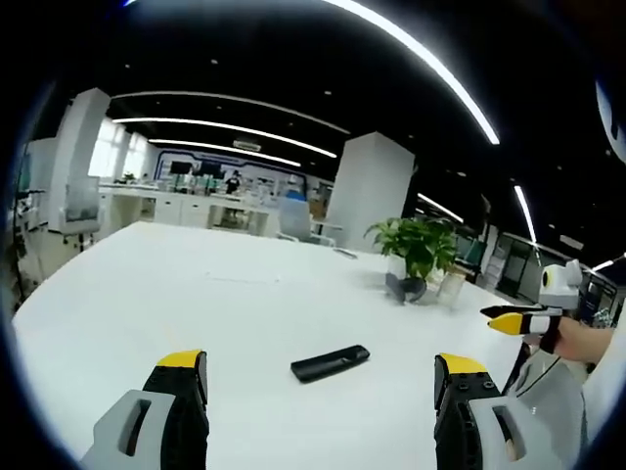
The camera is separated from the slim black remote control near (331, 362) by 30 centimeters.
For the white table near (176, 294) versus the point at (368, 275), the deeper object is the point at (368, 275).
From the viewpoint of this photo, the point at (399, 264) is 77 centimeters away.
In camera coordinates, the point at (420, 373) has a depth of 32 centimeters.
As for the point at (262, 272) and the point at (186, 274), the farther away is the point at (262, 272).
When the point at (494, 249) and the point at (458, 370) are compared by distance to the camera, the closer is the point at (458, 370).
